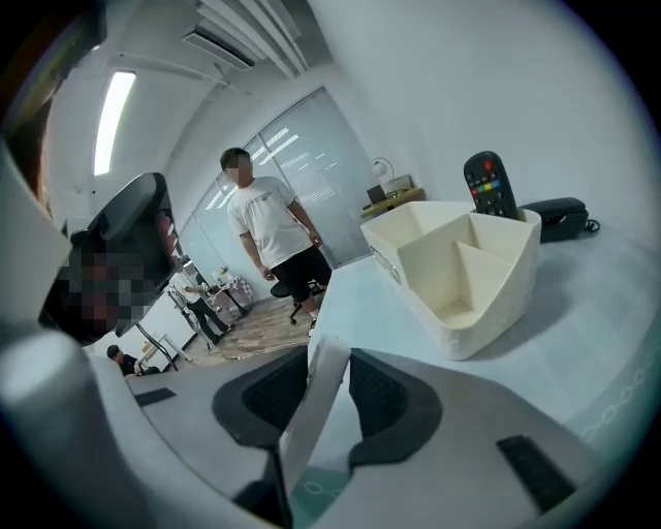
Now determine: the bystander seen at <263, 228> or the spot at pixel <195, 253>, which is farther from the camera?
the spot at pixel <195, 253>

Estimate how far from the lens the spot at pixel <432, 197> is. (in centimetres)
105.7 cm

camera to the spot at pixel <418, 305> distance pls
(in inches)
6.0 in

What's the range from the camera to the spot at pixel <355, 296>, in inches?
11.9 in

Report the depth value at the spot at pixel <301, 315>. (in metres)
1.891 m

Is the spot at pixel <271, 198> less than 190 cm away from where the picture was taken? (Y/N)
Y

